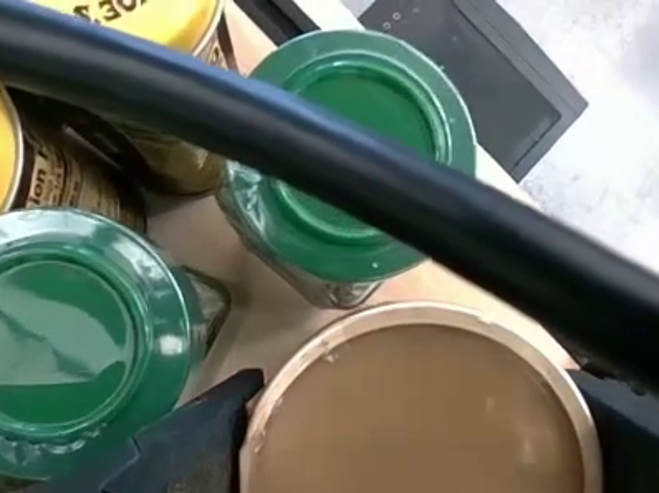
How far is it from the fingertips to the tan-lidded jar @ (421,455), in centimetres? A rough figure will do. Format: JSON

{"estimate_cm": 2}

